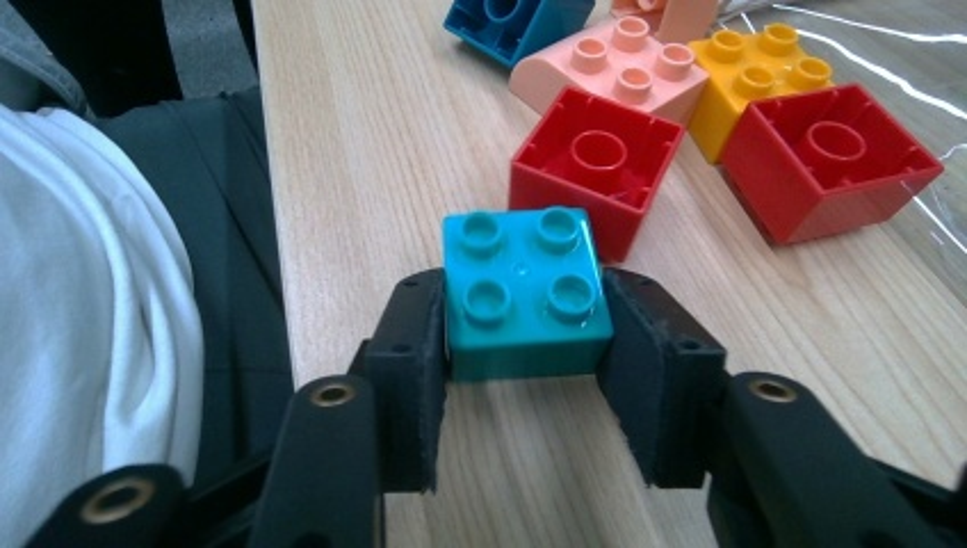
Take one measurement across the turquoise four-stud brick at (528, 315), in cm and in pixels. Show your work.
Physical size ≈ 3.5 cm
Opposite edges: (522, 210), (532, 374)
Apparent size = √((532 − 522)² + (374 − 210)²) = 164 px
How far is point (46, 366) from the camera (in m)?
0.136
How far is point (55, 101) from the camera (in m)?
0.257
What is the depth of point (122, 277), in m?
0.167
